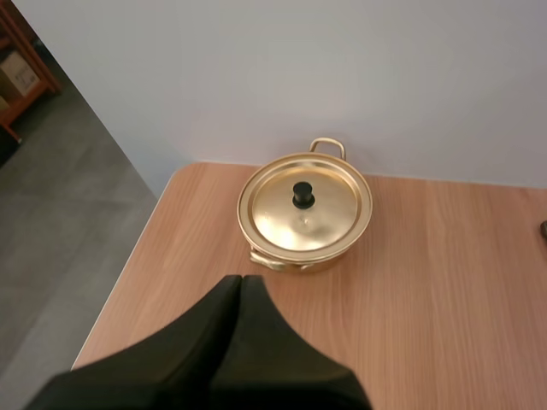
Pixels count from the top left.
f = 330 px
- distance from camera to the lidded golden pot at (305, 209): 16.0 inches.
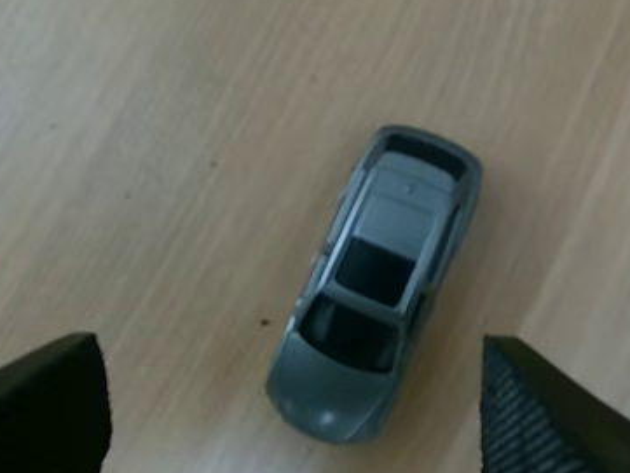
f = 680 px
- distance from camera to the car at (374, 285): 5.2 inches.
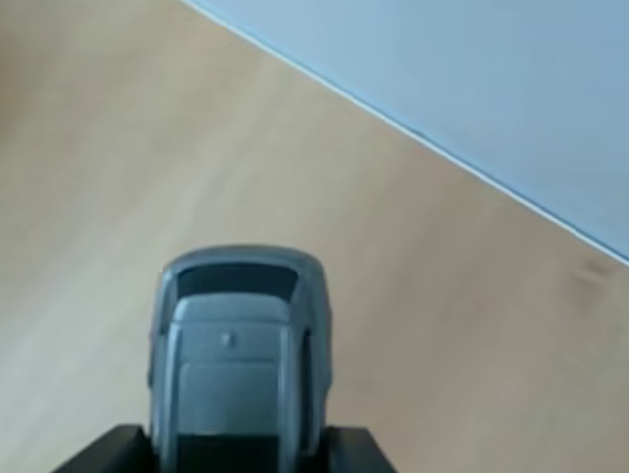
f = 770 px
- distance from camera to the small grey toy car at (239, 420): 4.1 inches.
